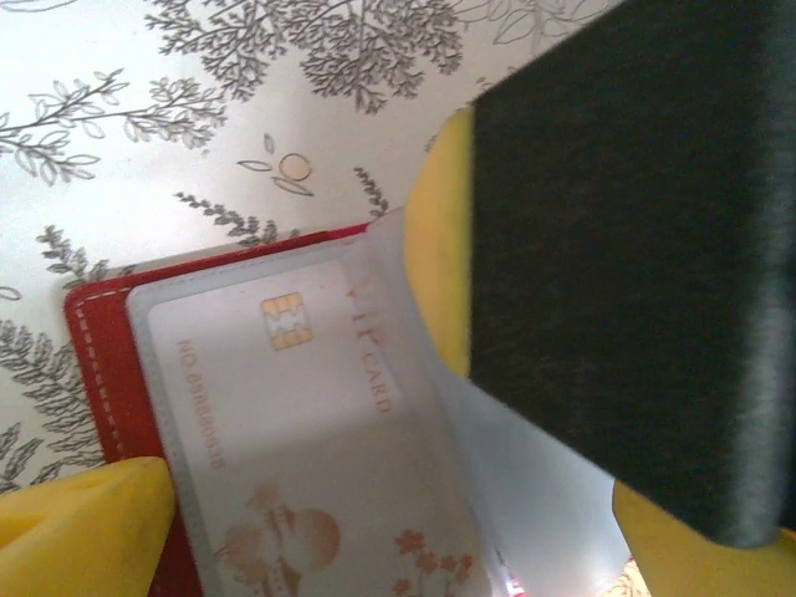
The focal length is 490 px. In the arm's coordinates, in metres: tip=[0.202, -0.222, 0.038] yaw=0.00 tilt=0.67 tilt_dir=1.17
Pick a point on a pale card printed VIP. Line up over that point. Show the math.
Pale card printed VIP: at (314, 478)
Going straight down, the gripper lands at: (391, 463)
Error right in the picture ≈ -0.017 m
Error up in the picture ≈ -0.002 m
Picture right, in the arm's axes = (cos(yaw), sin(yaw)) = (cos(0.00), sin(0.00)) = (1.000, 0.000)
Picture up, in the arm's axes = (-sin(yaw), cos(yaw)) = (0.000, 1.000)
Move = error right × picture right + error up × picture up = -0.017 × (1.000, 0.000) + (-0.002) × (0.000, 1.000) = (-0.017, -0.002) m
New position = tip + move = (0.202, -0.222) + (-0.017, -0.002) = (0.185, -0.224) m
Distance to move = √((-0.017)² + (-0.002)²) = 0.017 m
Already lined up (within 0.02 m)? 0.017 < 0.02, so yes
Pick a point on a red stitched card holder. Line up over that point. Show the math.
Red stitched card holder: at (97, 322)
Going straight down, the gripper lands at: (391, 463)
Error right in the picture ≈ -0.062 m
Error up in the picture ≈ 0.031 m
Picture right, in the arm's axes = (cos(yaw), sin(yaw)) = (cos(0.00), sin(0.00)) = (1.000, 0.000)
Picture up, in the arm's axes = (-sin(yaw), cos(yaw)) = (0.000, 1.000)
Move = error right × picture right + error up × picture up = -0.062 × (1.000, 0.000) + 0.031 × (0.000, 1.000) = (-0.062, 0.031) m
New position = tip + move = (0.202, -0.222) + (-0.062, 0.031) = (0.140, -0.191) m
Distance to move = √((-0.062)² + 0.031²) = 0.069 m
Already lined up (within 0.02 m)? 0.069 ≥ 0.02, so no
